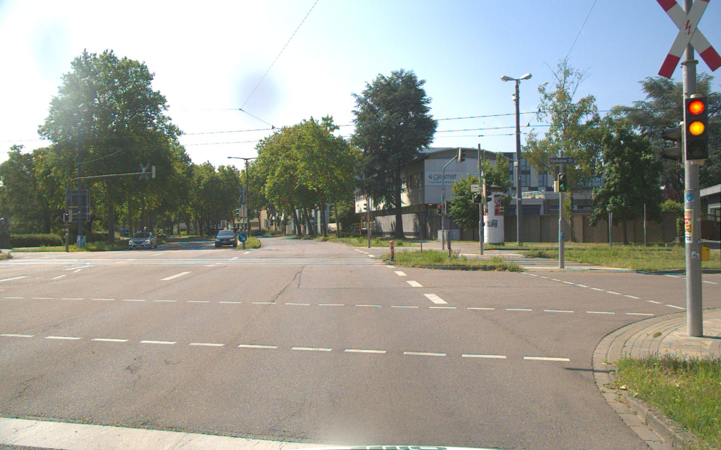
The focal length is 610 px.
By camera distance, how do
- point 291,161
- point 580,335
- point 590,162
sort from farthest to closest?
point 291,161 > point 590,162 > point 580,335

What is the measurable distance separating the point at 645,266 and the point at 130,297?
1501 centimetres

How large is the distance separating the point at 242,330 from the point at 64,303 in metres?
5.11

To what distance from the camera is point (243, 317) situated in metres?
9.98

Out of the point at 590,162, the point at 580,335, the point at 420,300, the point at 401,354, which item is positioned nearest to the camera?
the point at 401,354

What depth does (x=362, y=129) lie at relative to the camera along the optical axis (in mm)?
67410

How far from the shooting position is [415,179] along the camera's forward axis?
69.7m

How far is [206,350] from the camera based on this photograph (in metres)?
7.38

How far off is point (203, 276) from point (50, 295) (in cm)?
543

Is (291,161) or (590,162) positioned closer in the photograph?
(590,162)

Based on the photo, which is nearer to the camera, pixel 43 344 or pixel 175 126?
pixel 43 344

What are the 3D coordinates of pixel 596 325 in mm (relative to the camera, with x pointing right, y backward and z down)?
(3510, -9246, 1519)

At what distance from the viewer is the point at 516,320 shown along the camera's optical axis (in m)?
9.58

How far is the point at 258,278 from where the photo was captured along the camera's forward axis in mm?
17198

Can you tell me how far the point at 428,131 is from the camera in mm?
64887

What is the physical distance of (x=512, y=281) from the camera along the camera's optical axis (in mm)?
15906

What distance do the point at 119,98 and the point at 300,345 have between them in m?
57.4

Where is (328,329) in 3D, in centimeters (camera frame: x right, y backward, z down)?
(-55, -876, 150)

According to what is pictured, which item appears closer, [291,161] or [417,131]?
[417,131]

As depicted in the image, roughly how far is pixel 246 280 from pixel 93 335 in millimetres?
8250

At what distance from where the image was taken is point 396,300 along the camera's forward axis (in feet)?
40.5

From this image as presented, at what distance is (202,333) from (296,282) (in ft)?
24.9

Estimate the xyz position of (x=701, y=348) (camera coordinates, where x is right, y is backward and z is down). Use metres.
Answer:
(4.12, -7.45, 1.50)
